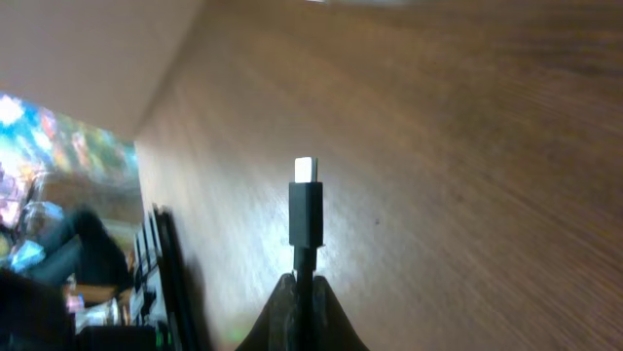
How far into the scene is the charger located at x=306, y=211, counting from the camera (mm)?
89 mm
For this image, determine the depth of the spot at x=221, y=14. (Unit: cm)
51.8 cm
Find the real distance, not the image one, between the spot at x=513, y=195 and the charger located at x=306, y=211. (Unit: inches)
4.5 in
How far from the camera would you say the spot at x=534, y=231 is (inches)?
5.4 in
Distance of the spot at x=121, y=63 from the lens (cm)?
62.2 cm
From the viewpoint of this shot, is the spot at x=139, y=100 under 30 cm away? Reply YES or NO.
NO
